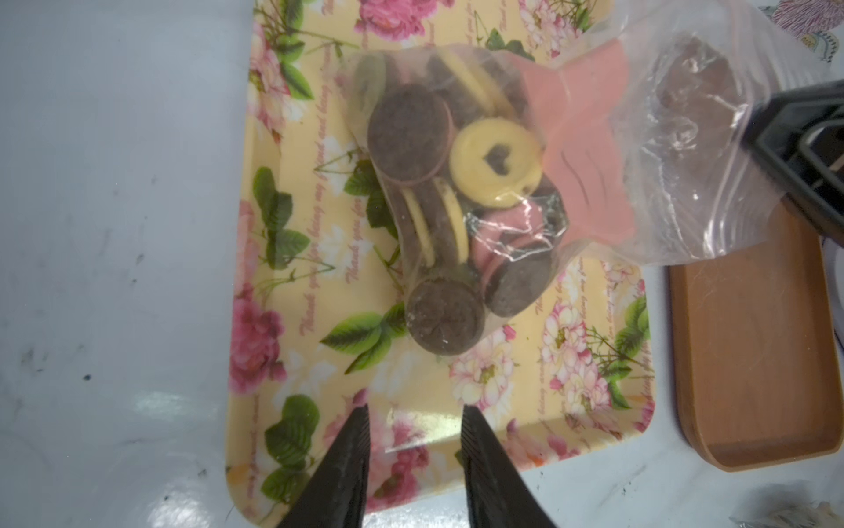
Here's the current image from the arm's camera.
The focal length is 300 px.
in-hand camera vertical offset from the gripper's centerline to the flowered tray at [292, 283] ... Up: 27 mm.
the flowered tray at [292, 283] observed depth ... 116 mm.
left or right from the jaws to the flowered tray at [292, 283] ... Left.
